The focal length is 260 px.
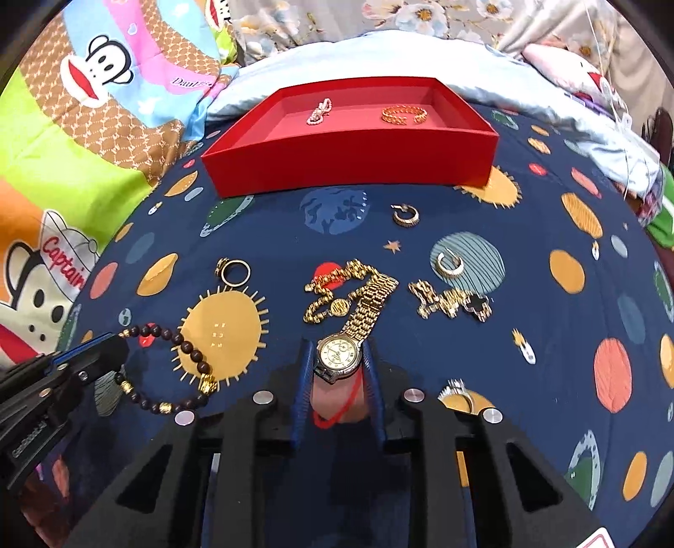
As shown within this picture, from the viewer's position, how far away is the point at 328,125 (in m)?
0.290

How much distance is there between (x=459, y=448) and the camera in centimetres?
6.5

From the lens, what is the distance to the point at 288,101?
33.0cm

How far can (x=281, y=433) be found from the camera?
0.067m

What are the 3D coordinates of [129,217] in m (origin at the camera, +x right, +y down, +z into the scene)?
(-0.289, -0.091, 0.267)

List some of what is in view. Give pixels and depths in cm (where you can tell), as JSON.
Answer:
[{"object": "gold bangle", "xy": [402, 113]}, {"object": "red tray", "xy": [350, 156], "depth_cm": 17.6}, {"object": "gold watch", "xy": [337, 351], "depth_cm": 11.7}]

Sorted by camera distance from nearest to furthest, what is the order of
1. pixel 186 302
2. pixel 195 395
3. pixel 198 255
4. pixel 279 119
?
pixel 195 395, pixel 186 302, pixel 198 255, pixel 279 119

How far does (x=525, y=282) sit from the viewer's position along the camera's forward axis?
0.132m

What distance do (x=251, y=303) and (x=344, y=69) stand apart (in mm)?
501

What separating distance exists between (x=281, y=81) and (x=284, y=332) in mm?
494

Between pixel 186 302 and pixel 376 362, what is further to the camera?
pixel 186 302

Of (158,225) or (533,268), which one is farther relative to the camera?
(158,225)

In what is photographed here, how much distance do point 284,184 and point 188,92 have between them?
1.531 ft

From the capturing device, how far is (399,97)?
0.309 meters

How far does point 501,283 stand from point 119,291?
307 mm

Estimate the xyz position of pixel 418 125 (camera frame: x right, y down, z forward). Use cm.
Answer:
(9.6, -19.1, 26.4)

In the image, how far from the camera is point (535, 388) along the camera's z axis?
3.84 inches

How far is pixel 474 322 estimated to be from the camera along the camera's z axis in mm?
125
